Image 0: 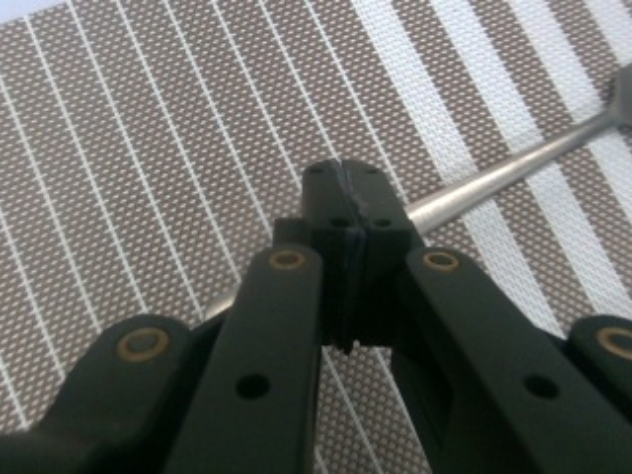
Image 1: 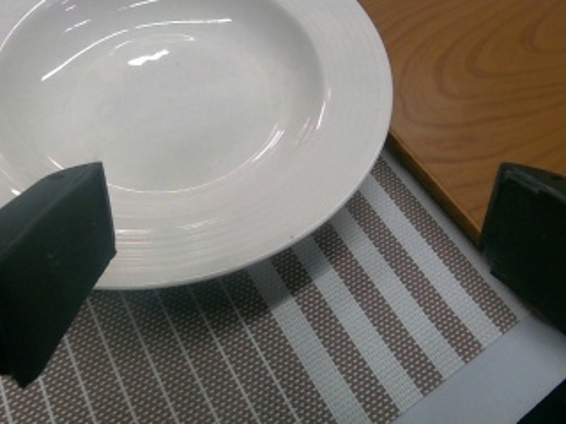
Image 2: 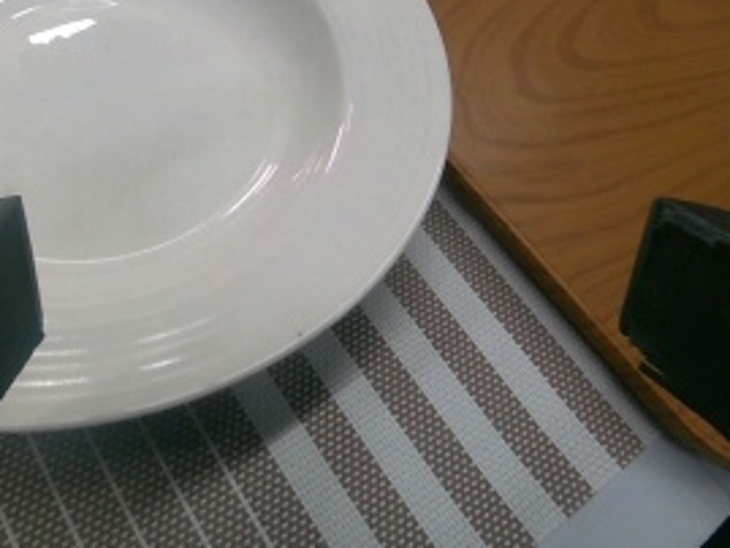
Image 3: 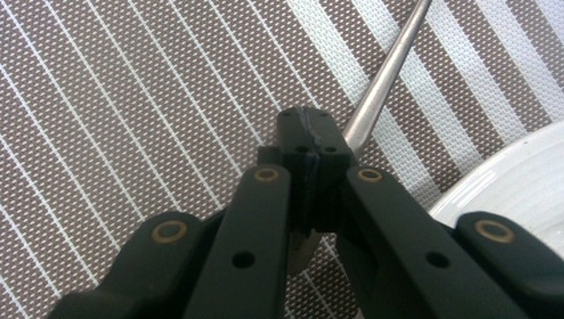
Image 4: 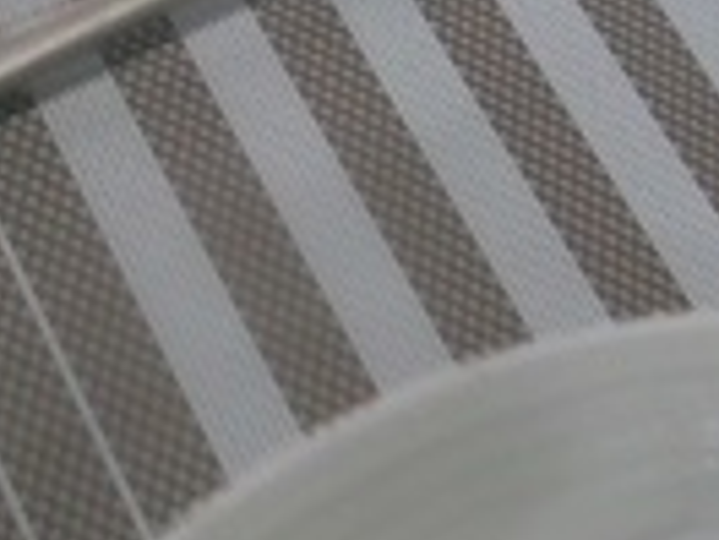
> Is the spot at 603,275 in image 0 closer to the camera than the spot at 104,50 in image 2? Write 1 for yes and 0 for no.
1
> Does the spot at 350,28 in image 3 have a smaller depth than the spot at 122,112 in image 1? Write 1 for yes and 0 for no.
1
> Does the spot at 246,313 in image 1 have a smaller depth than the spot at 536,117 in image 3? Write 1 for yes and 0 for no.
0
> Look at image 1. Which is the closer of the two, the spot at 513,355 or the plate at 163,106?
The spot at 513,355
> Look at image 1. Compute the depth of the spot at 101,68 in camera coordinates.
20.2 centimetres
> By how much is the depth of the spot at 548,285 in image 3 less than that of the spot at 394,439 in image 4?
6.0 centimetres
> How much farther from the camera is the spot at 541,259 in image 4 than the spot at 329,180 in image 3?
7.8 centimetres
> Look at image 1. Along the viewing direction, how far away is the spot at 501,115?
21.5 centimetres
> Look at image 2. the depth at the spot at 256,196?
17.6 centimetres
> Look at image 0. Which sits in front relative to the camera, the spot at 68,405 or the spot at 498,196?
The spot at 68,405
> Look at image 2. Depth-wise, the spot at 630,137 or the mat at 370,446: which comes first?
The mat at 370,446
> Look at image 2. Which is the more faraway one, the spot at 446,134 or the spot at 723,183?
The spot at 723,183
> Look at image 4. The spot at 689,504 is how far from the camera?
12.1 centimetres
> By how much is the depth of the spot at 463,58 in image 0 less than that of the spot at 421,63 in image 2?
5.5 centimetres
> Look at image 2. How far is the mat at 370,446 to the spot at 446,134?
8.8 centimetres
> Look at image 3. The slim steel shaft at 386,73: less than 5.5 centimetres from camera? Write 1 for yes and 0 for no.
0
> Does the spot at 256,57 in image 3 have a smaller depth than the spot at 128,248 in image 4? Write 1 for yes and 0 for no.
1
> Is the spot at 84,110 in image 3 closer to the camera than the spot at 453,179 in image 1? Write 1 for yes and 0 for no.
1
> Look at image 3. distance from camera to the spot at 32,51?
10.0 centimetres
